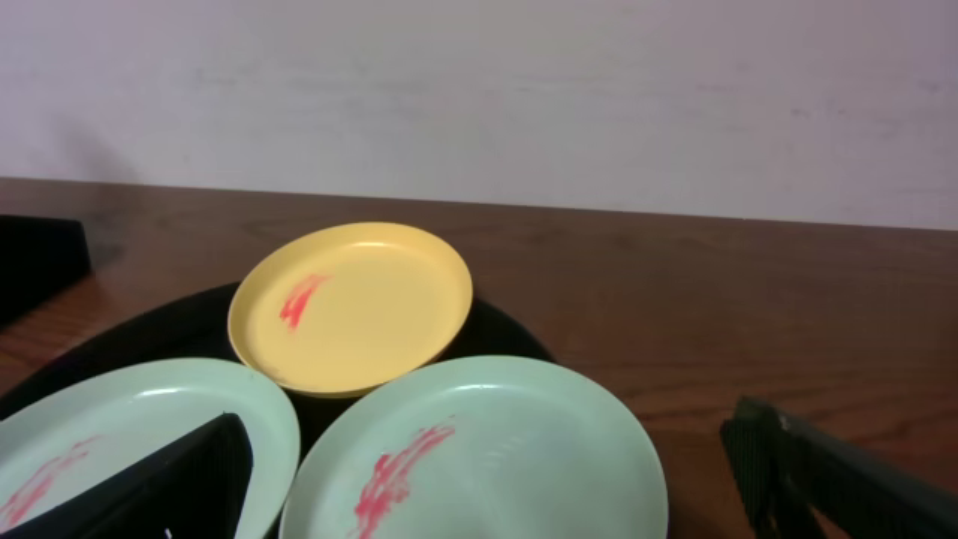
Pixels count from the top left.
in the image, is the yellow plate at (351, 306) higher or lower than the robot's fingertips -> higher
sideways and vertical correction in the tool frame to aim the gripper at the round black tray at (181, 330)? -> left 23.0 cm, then down 12.9 cm
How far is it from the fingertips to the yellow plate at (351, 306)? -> 31.0 cm
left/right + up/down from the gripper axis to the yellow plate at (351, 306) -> left 10.1 cm, then down 11.8 cm
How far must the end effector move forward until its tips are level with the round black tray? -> 24.8 cm
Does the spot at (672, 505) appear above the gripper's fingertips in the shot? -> no
